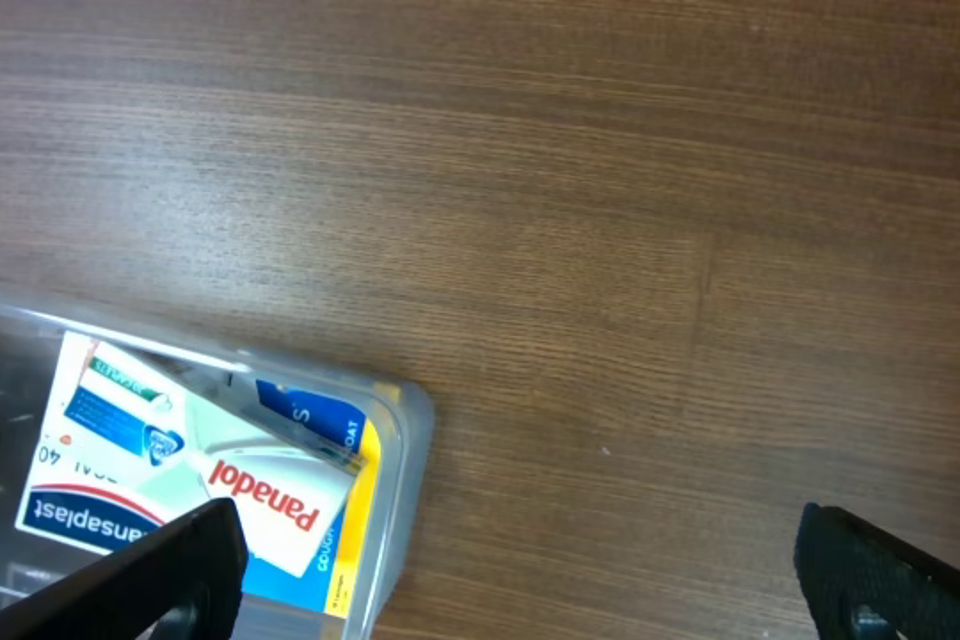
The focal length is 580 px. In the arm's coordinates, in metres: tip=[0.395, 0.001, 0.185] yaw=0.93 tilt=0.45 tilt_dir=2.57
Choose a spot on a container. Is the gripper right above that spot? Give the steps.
Container: at (25, 319)
Going straight down, the gripper lands at: (550, 394)
Error right in the picture ≈ -0.286 m
Error up in the picture ≈ 0.037 m
Picture right, in the arm's axes = (cos(yaw), sin(yaw)) = (cos(0.93), sin(0.93)) = (0.598, 0.802)
Picture up, in the arm's axes = (-sin(yaw), cos(yaw)) = (-0.802, 0.598)
Move = error right × picture right + error up × picture up = -0.286 × (0.598, 0.802) + 0.037 × (-0.802, 0.598) = (-0.201, -0.207) m
New position = tip + move = (0.395, 0.001) + (-0.201, -0.207) = (0.194, -0.206) m
Length of the move = √((-0.201)² + (-0.207)²) = 0.289 m
Lined up (within 0.02 m)? 0.289 ≥ 0.02, so no
